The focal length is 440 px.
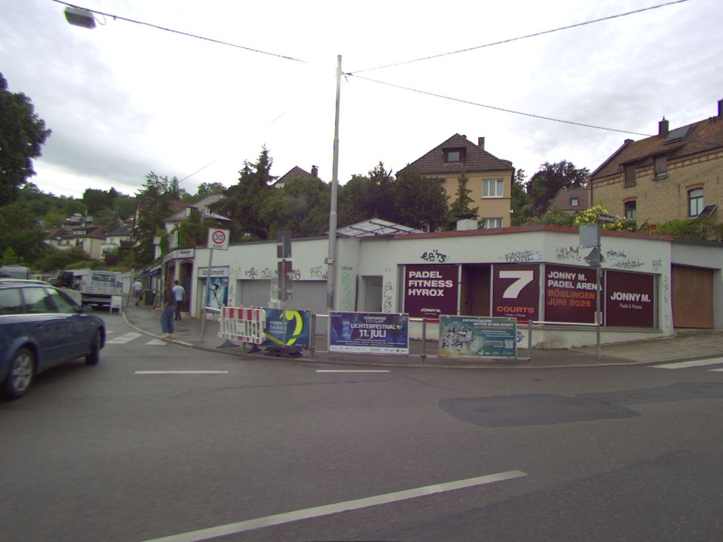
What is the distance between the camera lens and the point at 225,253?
66.9 feet

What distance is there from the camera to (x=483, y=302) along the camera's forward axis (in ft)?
49.7

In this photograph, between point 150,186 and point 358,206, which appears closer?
point 358,206

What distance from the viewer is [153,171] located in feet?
232

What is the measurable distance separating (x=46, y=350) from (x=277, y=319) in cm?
524

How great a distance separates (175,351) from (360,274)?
8.25m

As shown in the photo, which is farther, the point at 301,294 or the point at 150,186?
the point at 150,186

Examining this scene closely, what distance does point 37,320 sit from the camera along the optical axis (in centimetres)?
595

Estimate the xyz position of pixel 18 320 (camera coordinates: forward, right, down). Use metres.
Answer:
(5.62, -4.40, 0.61)

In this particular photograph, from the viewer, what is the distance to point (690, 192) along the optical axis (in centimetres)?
3220

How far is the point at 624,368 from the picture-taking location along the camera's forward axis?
9.31 meters

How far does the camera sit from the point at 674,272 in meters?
16.8

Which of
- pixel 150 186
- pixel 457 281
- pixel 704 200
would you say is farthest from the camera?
pixel 150 186

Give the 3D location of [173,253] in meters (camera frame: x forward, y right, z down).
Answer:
(23.32, -9.93, -0.90)

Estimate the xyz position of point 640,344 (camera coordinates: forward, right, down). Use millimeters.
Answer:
(13044, 8065, 2045)

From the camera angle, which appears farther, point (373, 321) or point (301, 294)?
point (301, 294)

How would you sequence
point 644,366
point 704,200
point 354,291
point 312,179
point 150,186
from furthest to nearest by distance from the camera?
point 150,186 > point 704,200 > point 312,179 > point 354,291 > point 644,366

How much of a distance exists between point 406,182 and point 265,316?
11.9 metres

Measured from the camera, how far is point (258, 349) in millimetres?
10659

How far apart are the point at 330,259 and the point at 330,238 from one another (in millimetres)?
735

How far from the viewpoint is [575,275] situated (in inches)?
553

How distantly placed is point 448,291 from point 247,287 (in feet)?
30.7

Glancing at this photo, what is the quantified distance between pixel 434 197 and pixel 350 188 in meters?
4.16
